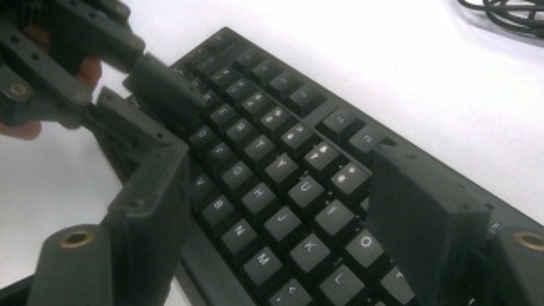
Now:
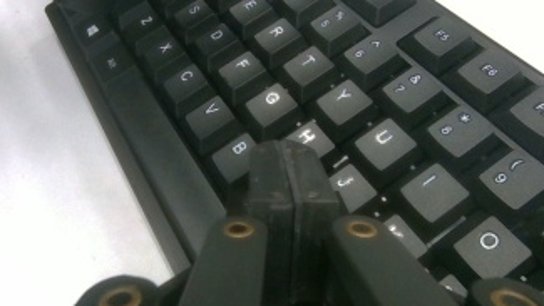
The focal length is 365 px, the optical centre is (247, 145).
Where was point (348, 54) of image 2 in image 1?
[284, 137]
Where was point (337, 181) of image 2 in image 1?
[277, 217]
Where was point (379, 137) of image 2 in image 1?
[301, 187]
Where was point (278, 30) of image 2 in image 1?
[241, 126]
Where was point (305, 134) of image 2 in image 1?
[258, 190]
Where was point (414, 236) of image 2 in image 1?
[322, 245]
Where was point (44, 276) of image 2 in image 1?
out of view
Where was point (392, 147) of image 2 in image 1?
[309, 193]
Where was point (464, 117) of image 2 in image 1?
[352, 169]
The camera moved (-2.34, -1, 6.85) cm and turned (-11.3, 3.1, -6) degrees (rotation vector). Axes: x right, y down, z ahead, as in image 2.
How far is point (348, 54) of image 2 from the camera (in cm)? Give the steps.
Match in image 1: (284, 137)
Lens distortion: small
Corrected for the turn = (284, 137) rotated by (11.3, -3.1, 6) degrees = (269, 67)
Shift in x = 269 - 348 = -79 px
Pixels from centre = 269 - 247 = 22 px
Depth = (focal length · move right - pixels from centre · move ahead) / shift = (365 · (-2.34) - 22 · 6.85) / (-79) = (-854.1 - 150.7) / (-79) = -1004.8 / (-79) = 12.7 cm
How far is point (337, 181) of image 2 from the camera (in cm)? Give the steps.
Match in image 1: (277, 217)
Lens distortion: small
Corrected for the turn = (277, 217) rotated by (11.3, -3.1, 6) degrees = (253, 146)
Shift in x = 253 - 337 = -84 px
Pixels from centre = 253 - 247 = 6 px
Depth = (focal length · move right - pixels from centre · move ahead) / shift = (365 · (-2.34) - 6 · 6.85) / (-84) = (-854.1 - 41.1) / (-84) = -895.2 / (-84) = 10.7 cm
